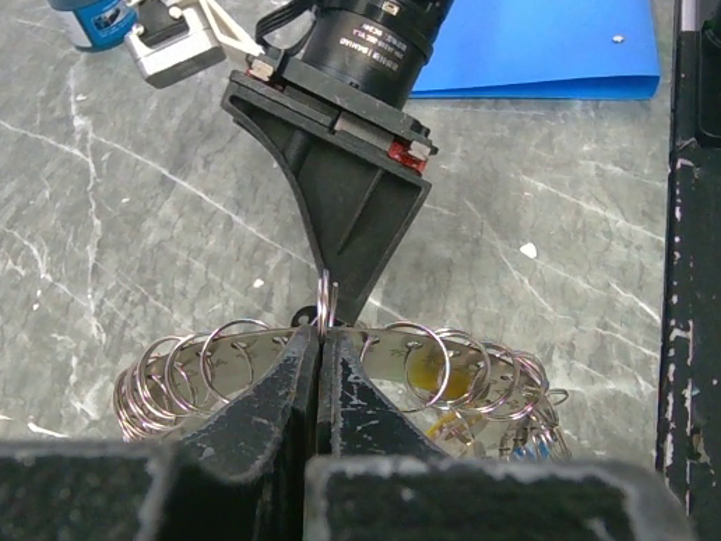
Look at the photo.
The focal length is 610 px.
- From where this photo was taken, how far away is the spot at (491, 171)?
1. 93 millimetres
2. 389 millimetres
3. 190 millimetres
- 2. 389 millimetres
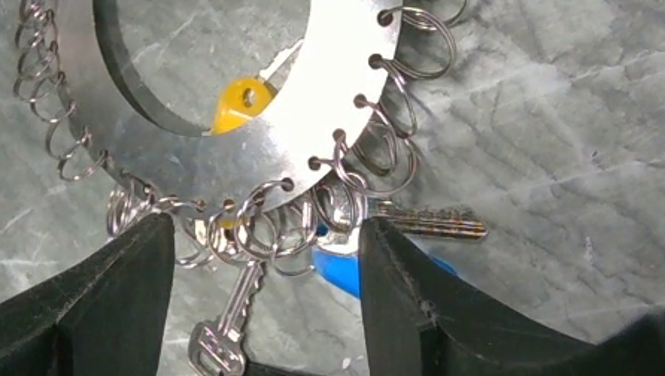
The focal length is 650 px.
- From where this photo was taken, how far away is the spot at (519, 331)?
1. 81 millimetres
2. 159 millimetres
- 1. 81 millimetres
